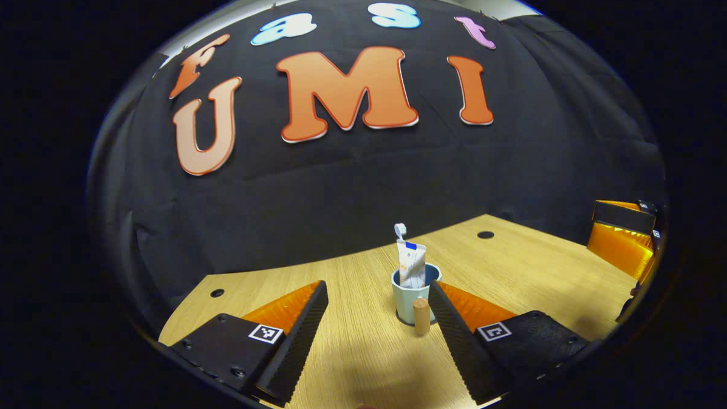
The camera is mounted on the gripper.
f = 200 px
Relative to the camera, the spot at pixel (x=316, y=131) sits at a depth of 14.2 inches.
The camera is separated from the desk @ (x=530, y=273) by 10.1 inches.
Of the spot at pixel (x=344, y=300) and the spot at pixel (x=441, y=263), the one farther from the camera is the spot at pixel (x=441, y=263).
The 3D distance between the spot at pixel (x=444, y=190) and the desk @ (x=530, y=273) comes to 12.2 inches.
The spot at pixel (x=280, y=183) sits 14.7 inches from the camera.
